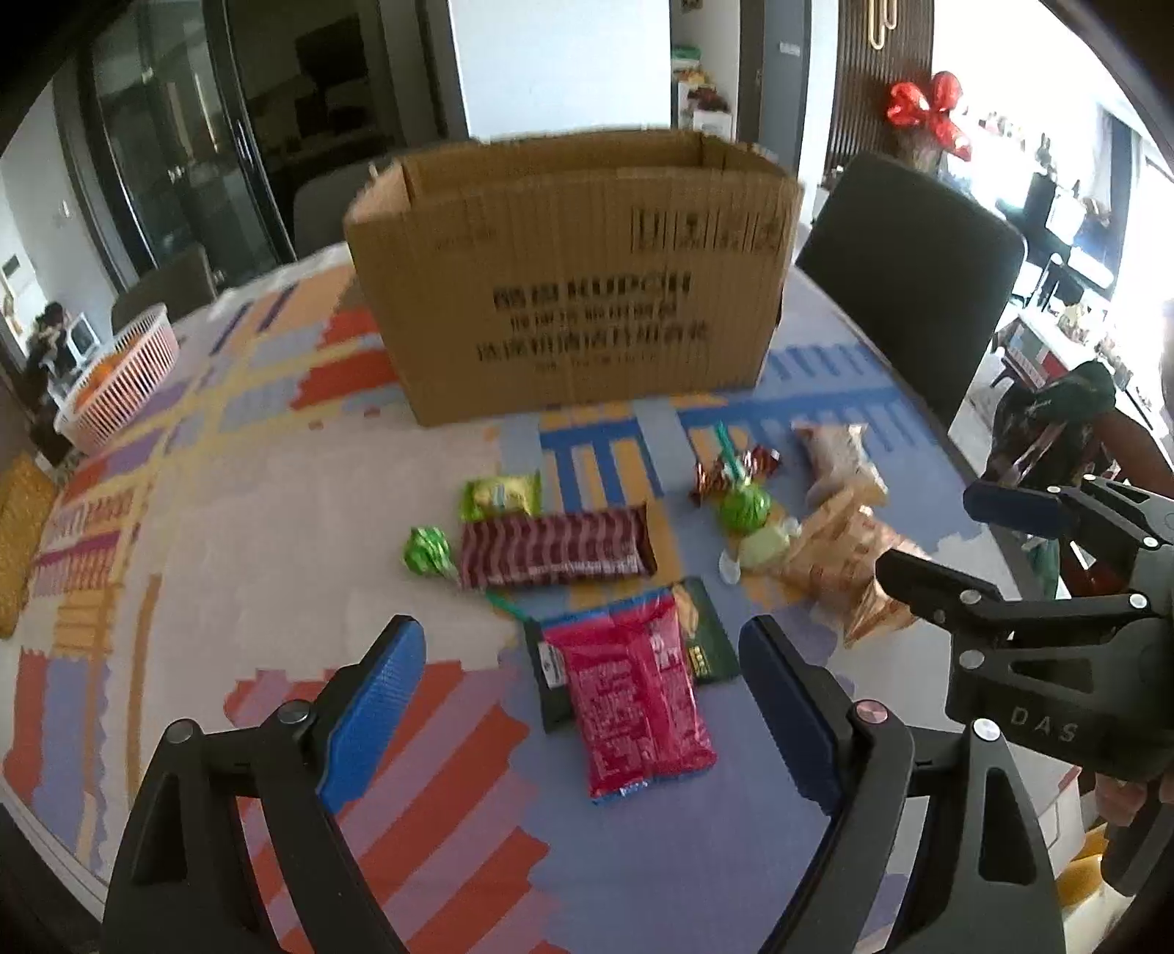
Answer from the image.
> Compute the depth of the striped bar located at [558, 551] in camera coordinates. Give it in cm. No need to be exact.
Its depth is about 21 cm.
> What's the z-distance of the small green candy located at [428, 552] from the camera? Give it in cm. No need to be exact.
21 cm or so.
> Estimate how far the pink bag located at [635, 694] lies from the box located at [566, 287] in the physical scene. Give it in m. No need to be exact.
About 0.19 m apart.
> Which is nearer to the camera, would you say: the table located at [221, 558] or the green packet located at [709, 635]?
The closer one is the green packet.
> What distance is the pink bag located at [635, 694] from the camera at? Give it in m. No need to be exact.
The camera is 0.16 m from the pink bag located at [635, 694].
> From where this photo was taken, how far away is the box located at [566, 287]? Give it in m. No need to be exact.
It's about 0.21 m away.
